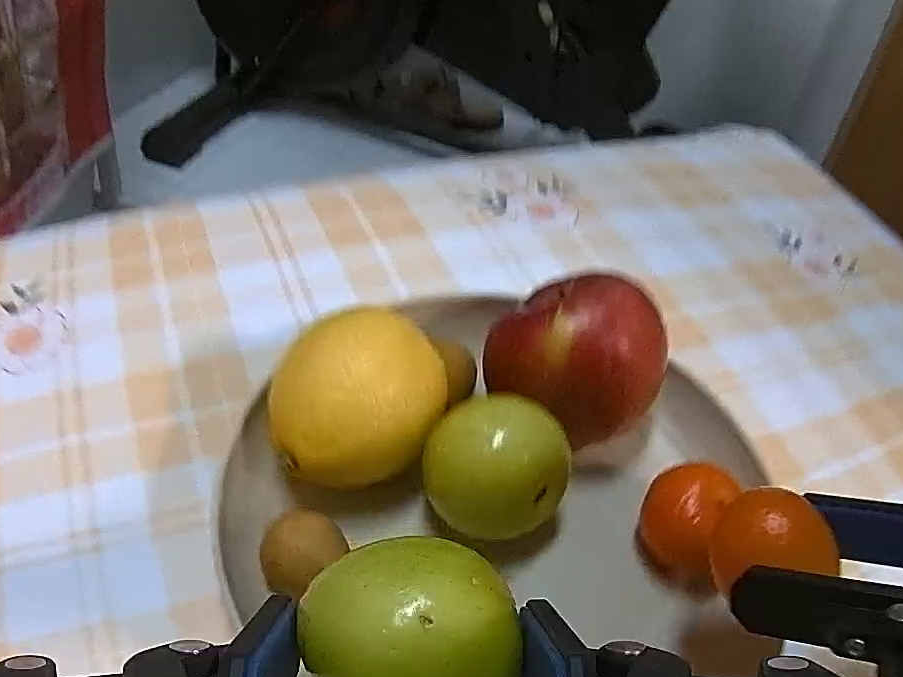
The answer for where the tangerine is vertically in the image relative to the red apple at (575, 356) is down.
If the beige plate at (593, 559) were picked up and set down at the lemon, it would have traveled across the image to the left.
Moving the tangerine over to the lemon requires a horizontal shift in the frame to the left.
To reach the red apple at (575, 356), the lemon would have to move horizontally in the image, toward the right.
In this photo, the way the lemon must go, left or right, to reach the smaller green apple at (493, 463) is right.
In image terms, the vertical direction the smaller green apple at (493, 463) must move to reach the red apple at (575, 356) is up.
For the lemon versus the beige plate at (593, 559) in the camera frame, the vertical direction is up.
